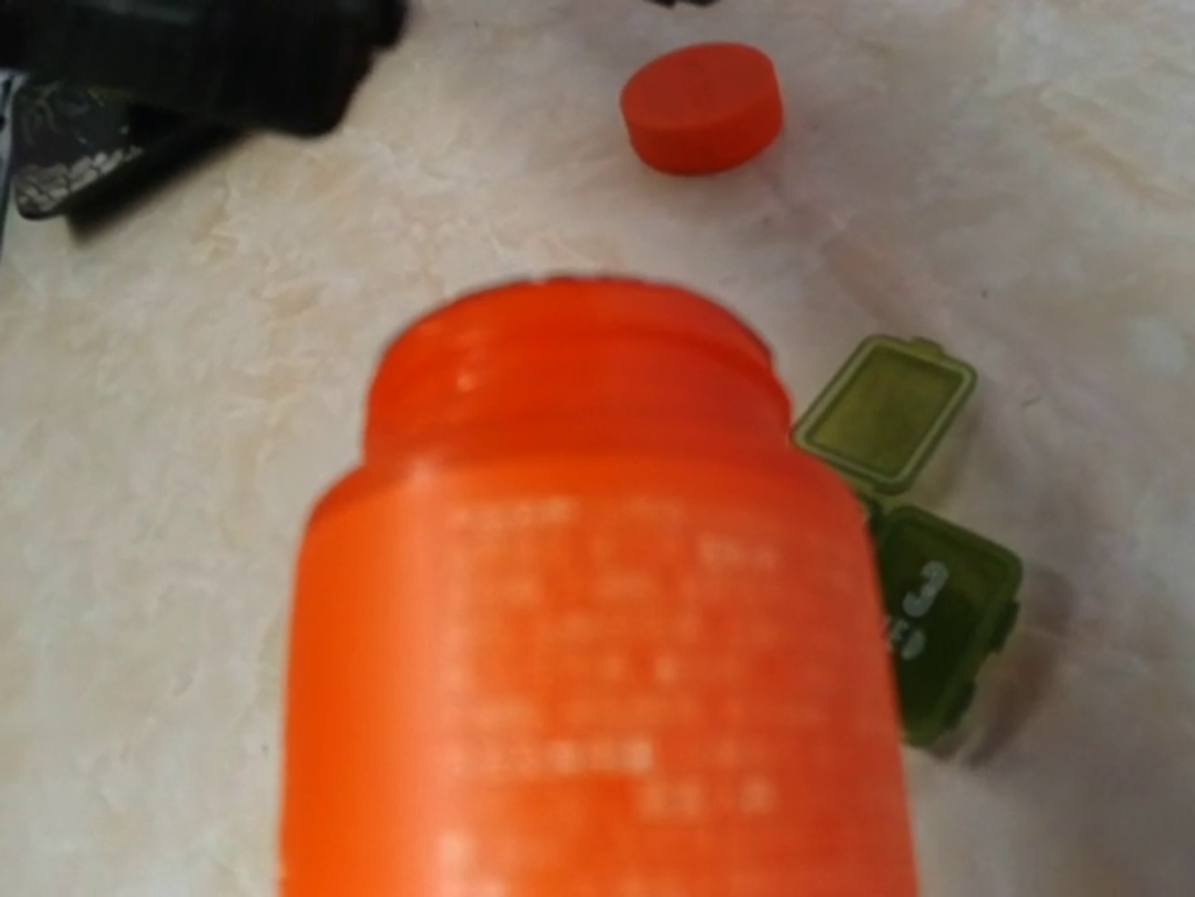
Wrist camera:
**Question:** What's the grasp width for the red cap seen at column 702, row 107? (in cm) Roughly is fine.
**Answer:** 5 centimeters

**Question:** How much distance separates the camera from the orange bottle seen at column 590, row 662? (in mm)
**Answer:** 57 millimeters

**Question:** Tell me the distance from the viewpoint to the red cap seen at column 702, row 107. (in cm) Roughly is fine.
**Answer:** 28 centimeters

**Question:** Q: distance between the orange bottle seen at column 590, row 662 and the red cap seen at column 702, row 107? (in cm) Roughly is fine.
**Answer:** 26 centimeters

